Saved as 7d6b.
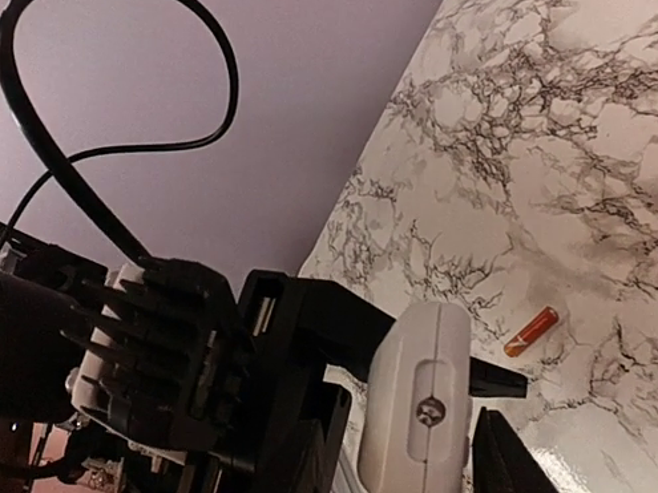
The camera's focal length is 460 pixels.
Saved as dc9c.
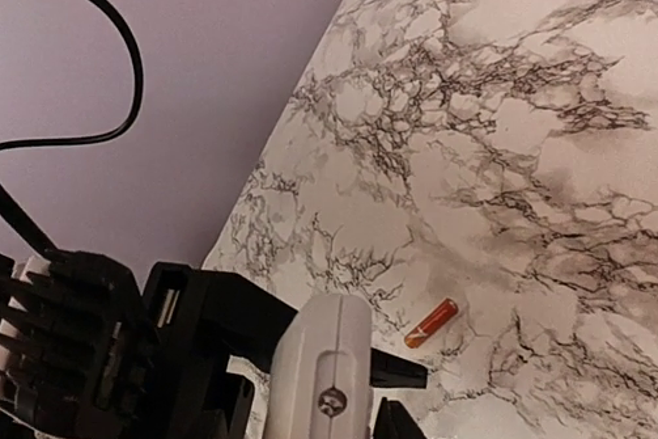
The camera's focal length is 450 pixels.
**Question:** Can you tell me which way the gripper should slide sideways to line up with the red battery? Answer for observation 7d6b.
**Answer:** Right

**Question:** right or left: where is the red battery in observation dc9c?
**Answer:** Right

